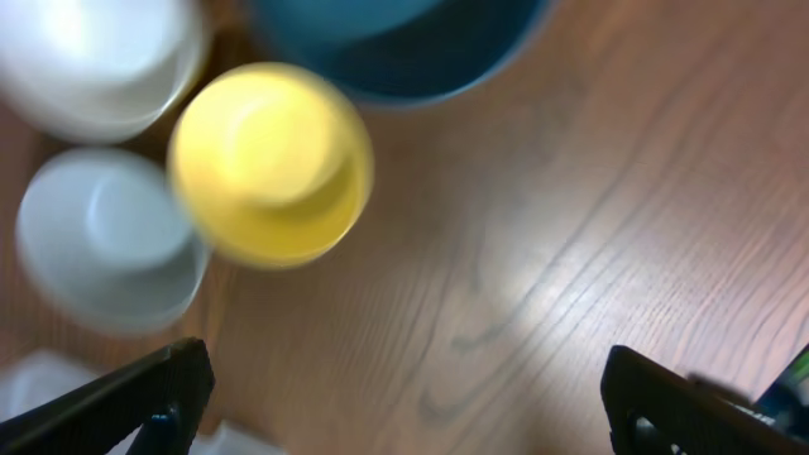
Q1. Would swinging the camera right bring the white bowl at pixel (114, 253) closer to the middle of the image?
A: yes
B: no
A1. B

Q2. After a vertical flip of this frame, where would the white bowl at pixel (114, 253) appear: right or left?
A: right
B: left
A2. B

